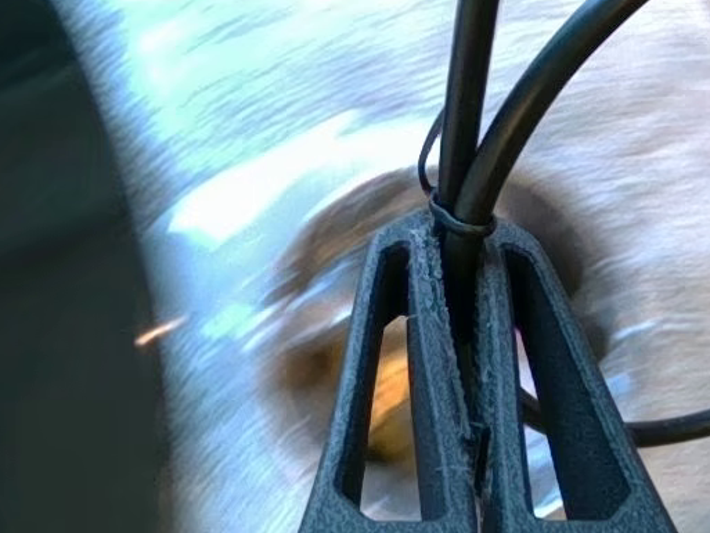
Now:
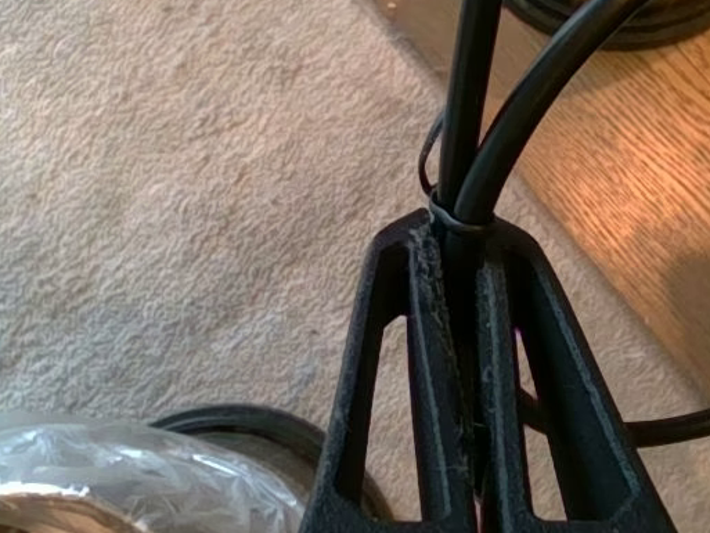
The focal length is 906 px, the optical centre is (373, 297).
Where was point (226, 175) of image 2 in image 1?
[537, 47]
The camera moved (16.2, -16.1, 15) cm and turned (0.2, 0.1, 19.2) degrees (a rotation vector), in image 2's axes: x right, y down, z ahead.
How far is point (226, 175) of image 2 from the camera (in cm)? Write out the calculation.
Match in image 1: (537, 47)
Lens distortion: small
Corrected for the turn = (537, 47) rotated by (-0.2, -0.1, -19.2) degrees = (445, 11)
Parallax in x = 445 - 226 = 219 px
Pixels from centre = 445 - 373 = 72 px
Depth = (focal length * move right - pixels from centre * move ahead) / parallax = (906 * 16.2 - 72 * 15) / 219 = (14677.2 - 1080) / 219 = 13597.2 / 219 = 62.1 cm
